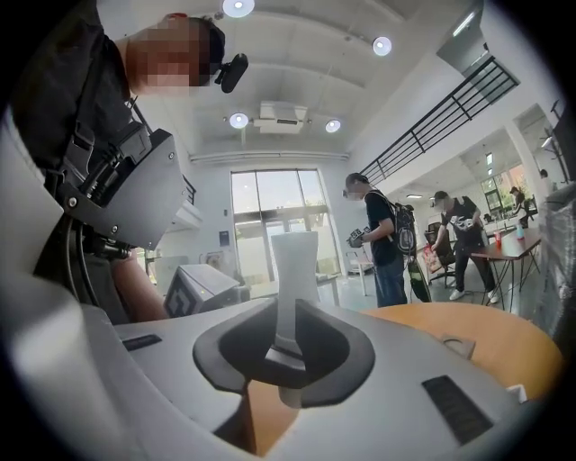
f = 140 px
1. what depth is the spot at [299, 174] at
I'd say 707.2 centimetres.
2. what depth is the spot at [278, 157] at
I'd say 615.2 centimetres.
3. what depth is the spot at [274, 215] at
I'd say 631.5 centimetres.
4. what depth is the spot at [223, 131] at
I'd say 522.5 centimetres.
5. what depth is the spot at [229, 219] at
I'd say 546.8 centimetres.
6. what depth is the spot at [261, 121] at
I'd say 457.0 centimetres.
